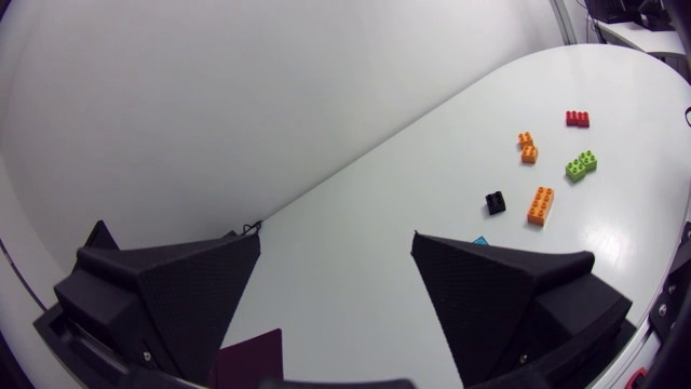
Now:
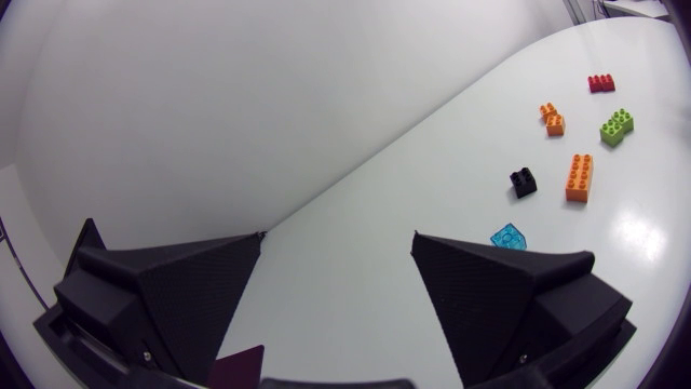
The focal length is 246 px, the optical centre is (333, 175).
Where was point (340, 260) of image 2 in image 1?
[340, 255]
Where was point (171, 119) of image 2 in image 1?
[168, 113]
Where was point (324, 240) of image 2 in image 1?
[322, 235]
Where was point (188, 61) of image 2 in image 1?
[187, 56]
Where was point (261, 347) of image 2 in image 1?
[279, 331]
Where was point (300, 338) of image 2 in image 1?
[312, 322]
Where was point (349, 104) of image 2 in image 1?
[343, 106]
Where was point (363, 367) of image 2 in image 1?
[369, 343]
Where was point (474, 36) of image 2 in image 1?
[465, 46]
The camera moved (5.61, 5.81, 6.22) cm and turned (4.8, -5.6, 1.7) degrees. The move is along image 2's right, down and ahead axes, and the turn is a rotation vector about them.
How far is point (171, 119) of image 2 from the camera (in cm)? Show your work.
In image 1: (168, 113)
Lens distortion: too large to triangulate
Depth ≈ 71.1 cm
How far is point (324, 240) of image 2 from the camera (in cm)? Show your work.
In image 1: (322, 235)
Lens distortion: small
Without the rotation = (322, 235) rotated by (-4.8, 5.6, -1.7) degrees = (348, 257)
Disparity in x = 348 − 324 = 24 px
Pixels from centre = 348 − 333 = 15 px
Depth = (focal length × move right − pixels from centre × move ahead) / disparity = (246 × 5.61 − 15 × 6.22) / 24 = (1380.06 − 93.3) / 24 = 1286.76 / 24 = 53.6 cm
